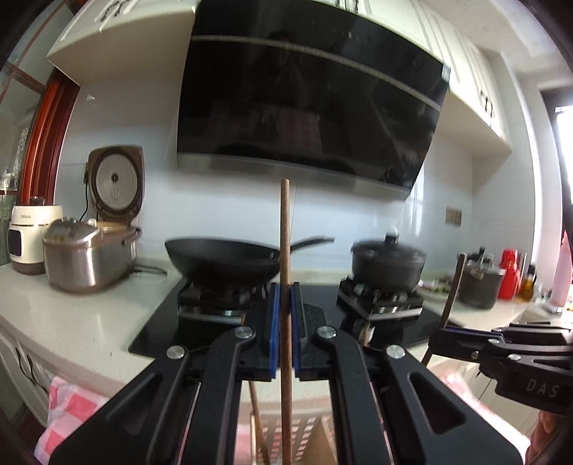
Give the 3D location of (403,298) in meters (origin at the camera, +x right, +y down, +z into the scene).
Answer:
(0.339, 0.181, 0.556)

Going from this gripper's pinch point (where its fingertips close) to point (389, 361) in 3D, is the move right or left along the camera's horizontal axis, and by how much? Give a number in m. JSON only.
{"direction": "right", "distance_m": 0.036}

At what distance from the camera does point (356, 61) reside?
50.4 centimetres

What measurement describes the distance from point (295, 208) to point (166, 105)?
68.5 cm

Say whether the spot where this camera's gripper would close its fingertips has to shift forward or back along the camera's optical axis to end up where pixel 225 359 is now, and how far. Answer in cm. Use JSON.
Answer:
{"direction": "back", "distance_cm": 6.4}

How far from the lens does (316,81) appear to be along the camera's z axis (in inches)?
21.46

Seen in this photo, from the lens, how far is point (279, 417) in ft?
0.57

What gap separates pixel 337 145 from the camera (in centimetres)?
67.9

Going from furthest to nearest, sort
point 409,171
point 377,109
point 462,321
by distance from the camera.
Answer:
point 409,171, point 377,109, point 462,321

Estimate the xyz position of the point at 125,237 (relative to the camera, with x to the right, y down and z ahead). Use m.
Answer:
(-0.470, 0.005, 0.527)

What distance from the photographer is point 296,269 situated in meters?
0.87

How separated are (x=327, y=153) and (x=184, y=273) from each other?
22.26 inches

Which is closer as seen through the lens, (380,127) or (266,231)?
(380,127)

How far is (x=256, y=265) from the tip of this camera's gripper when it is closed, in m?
0.30

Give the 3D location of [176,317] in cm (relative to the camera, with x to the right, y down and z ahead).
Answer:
(-23.9, 17.9, 42.0)

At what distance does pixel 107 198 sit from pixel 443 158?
5.363 feet

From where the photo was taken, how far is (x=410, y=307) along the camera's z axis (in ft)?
1.83

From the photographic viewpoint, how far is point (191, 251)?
22.71 inches

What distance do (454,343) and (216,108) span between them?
2.357 feet

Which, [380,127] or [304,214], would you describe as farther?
[304,214]

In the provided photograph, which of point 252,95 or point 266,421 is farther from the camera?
point 252,95

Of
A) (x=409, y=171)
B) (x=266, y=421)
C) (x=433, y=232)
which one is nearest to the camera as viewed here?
(x=266, y=421)

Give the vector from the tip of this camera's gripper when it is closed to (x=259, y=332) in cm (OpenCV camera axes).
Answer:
(-1.0, 0.5, -4.6)

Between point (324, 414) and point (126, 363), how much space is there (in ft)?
0.98

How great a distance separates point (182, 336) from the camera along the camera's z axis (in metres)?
0.36

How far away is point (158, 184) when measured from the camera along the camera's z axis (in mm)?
725

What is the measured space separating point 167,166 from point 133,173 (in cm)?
15.4
